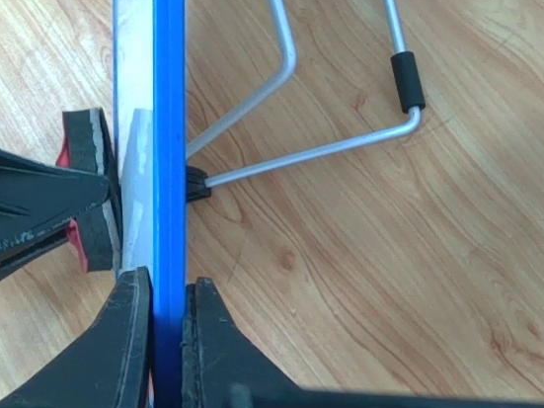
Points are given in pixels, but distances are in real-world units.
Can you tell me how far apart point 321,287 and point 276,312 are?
0.080 ft

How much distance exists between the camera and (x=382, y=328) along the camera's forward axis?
0.979 feet

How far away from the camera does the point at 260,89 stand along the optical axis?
32.7 centimetres

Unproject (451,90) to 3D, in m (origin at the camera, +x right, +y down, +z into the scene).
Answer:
(0.080, -0.052, 0.310)

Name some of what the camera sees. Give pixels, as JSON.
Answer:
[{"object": "wire stand", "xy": [282, 45]}]

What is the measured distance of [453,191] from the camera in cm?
30.3

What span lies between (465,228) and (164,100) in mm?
212

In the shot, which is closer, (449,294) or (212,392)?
(212,392)

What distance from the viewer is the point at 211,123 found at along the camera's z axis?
1.095ft

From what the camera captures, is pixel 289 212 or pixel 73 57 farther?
pixel 73 57

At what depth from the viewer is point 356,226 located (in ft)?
1.01

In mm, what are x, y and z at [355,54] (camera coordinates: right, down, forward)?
(39, -73, 323)

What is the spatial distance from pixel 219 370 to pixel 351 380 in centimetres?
22.0

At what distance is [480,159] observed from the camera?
11.90 inches

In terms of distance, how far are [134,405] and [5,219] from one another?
0.647 ft

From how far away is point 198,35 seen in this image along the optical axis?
345 mm

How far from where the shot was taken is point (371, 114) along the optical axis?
0.32 m
